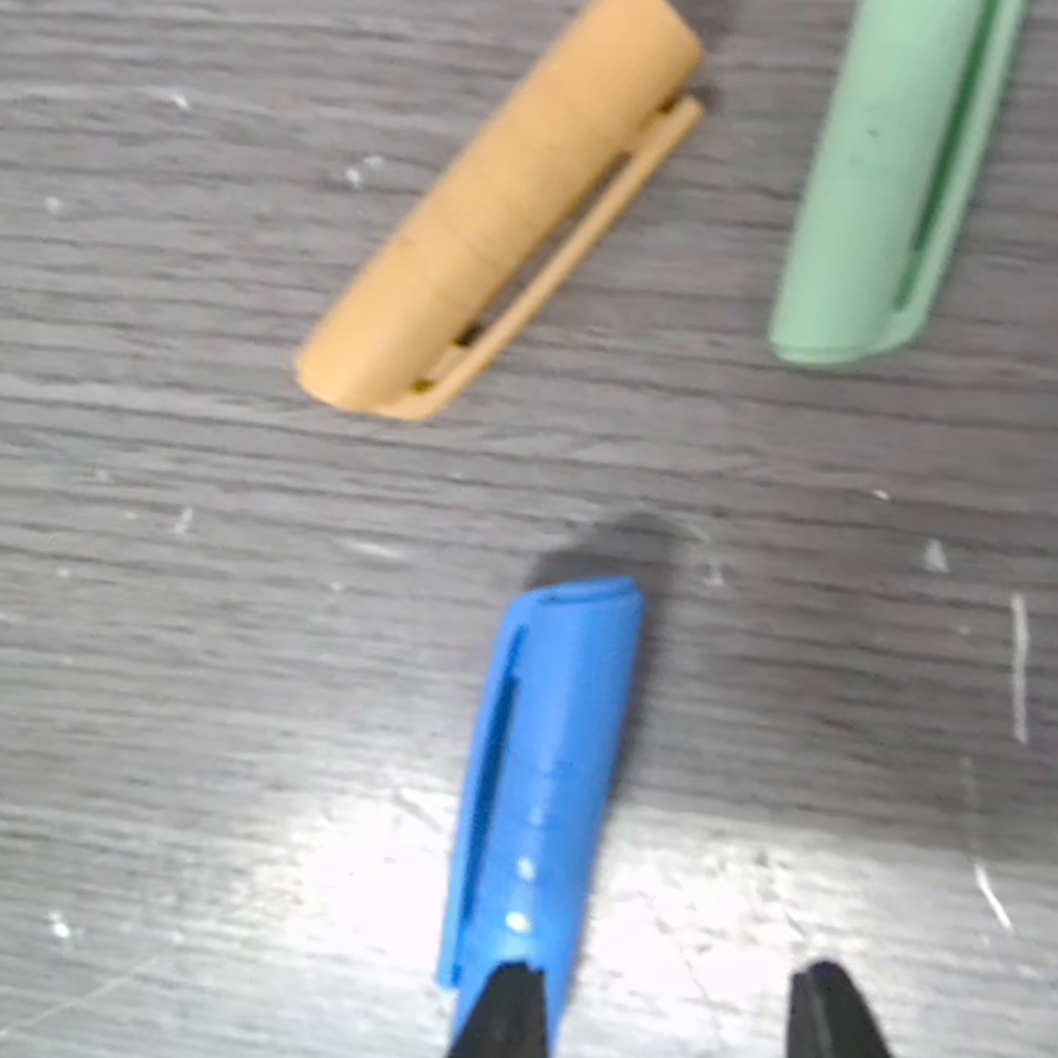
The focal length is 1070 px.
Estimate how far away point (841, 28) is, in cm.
12.6
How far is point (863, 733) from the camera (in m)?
0.131
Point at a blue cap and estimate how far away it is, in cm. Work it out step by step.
Pixel: (545, 759)
Edge pixels: (463, 785), (606, 816)
Size in pixels = √((606 - 463)² + (816 - 785)²) = 146 px
Actual size ≈ 1.8 cm
Depth = focal length × actual size / size in pixels = 1070 × 1.8 / 146 = 13.2 cm
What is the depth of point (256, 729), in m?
0.140
